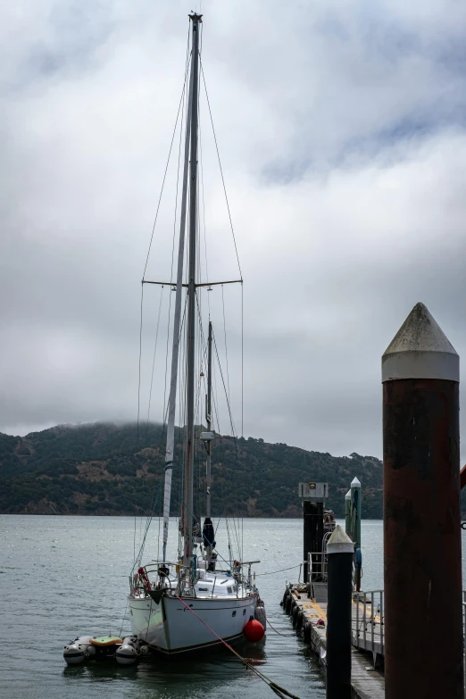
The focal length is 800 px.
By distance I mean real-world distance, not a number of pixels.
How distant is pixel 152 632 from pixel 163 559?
204 cm

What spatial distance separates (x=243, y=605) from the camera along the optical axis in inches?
976

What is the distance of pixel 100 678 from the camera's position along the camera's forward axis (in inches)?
876

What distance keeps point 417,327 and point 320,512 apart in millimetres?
29895

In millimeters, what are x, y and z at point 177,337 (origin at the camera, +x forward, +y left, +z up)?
(26562, 1844, 413)

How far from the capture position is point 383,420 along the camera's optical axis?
6.80 meters

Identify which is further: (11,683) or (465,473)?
(11,683)

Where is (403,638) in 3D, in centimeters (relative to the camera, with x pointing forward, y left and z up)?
(652, -138, -234)

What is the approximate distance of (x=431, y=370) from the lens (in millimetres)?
6695

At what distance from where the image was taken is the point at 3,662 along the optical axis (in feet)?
86.6

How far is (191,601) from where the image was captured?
2194 centimetres

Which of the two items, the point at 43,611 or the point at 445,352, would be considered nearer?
the point at 445,352

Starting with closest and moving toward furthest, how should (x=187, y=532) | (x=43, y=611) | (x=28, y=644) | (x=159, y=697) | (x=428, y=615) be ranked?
(x=428, y=615), (x=159, y=697), (x=187, y=532), (x=28, y=644), (x=43, y=611)

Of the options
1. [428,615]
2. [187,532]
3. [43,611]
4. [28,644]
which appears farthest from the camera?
[43,611]

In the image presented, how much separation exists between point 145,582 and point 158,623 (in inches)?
45.9

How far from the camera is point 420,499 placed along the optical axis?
6453mm

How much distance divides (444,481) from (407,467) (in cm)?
31

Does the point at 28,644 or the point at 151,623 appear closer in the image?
the point at 151,623

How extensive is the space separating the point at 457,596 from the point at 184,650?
57.6 feet

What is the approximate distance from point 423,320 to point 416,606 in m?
2.41

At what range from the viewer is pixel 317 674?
23.9 metres

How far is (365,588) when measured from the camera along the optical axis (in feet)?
184

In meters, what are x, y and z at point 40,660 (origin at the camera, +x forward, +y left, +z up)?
(26.56, 6.36, -10.27)
